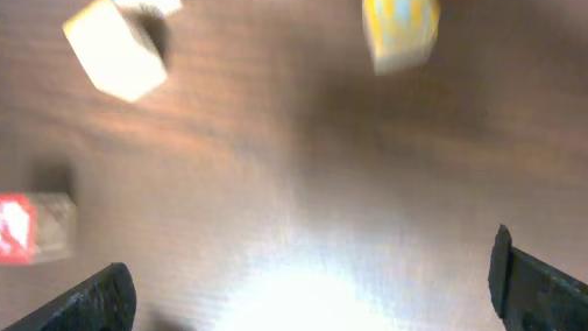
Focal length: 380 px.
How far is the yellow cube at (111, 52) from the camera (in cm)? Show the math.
Real span ≈ 3.7 cm
Edge pixels: (85, 69), (145, 31)
Span in pixels = √((145 − 85)² + (69 − 31)²) = 71 px
Distance = focal length × real span ÷ span in pixels = 380 × 3.7 ÷ 71 = 19.8 cm
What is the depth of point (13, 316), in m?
0.22
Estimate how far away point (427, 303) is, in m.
0.18
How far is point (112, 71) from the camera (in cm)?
20.1
